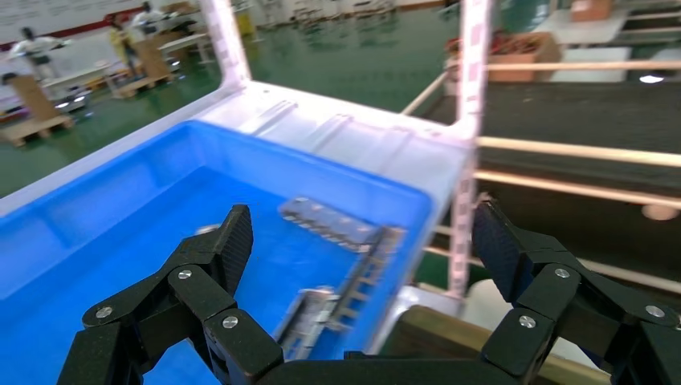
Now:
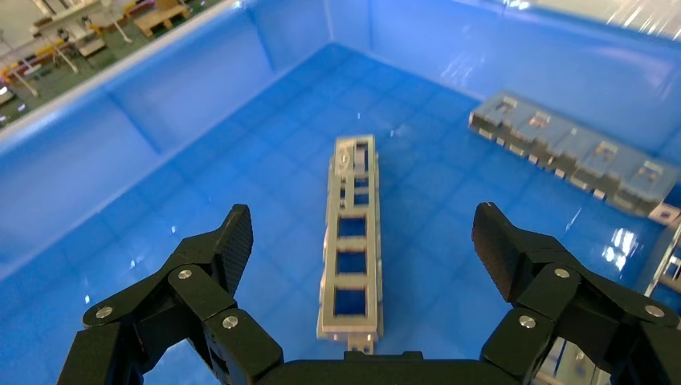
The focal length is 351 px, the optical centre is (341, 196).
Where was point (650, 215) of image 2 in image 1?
[359, 250]
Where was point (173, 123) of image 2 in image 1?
[81, 225]
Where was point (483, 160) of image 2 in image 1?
[287, 232]
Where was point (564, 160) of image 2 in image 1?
[325, 227]
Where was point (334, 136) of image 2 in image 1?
[200, 226]
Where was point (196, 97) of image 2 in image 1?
[100, 206]
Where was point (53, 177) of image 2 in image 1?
out of view
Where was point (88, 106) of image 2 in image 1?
[20, 215]
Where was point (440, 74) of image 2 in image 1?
[267, 186]
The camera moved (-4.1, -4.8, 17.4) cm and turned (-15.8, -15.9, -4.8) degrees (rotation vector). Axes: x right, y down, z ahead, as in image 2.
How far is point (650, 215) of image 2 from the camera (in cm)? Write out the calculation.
Same point in image 1: (359, 250)
Lens distortion: small
Without the rotation = (359, 250) rotated by (15.8, 15.9, 4.8) degrees = (460, 158)
Parallax in x = 460 − 650 = -190 px
Pixels from centre = 460 − 341 = 119 px
Depth = (focal length × move right − pixels from centre × move ahead) / parallax = (351 × (-4.1) − 119 × 17.4) / (-190) = (-1439.1 − 2070.6) / (-190) = -3509.7 / (-190) = 18.5 cm
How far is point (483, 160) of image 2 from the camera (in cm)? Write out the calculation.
Same point in image 1: (287, 232)
Lens distortion: small
Without the rotation = (287, 232) rotated by (15.8, 15.9, 4.8) degrees = (387, 133)
Parallax in x = 387 − 483 = -96 px
Pixels from centre = 387 − 341 = 46 px
Depth = (focal length × move right − pixels from centre × move ahead) / parallax = (351 × (-4.1) − 46 × 17.4) / (-96) = (-1439.1 − 800.4) / (-96) = -2239.5 / (-96) = 23.3 cm
